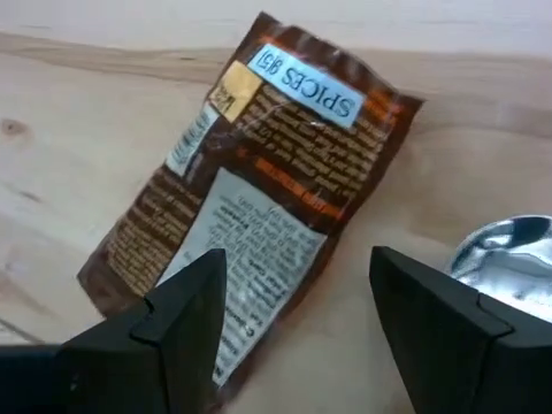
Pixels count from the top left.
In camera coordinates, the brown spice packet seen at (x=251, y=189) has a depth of 0.121 meters.
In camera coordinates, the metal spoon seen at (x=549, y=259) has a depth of 0.100 meters.
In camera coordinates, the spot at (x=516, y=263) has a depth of 0.103 meters.
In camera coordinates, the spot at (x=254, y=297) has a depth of 0.126 meters.
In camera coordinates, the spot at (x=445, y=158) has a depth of 0.115 meters.
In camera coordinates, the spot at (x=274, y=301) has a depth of 0.124 meters.
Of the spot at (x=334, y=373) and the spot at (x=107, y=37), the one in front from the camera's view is the spot at (x=334, y=373).
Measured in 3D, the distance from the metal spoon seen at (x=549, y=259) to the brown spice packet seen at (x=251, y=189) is 0.086 meters.
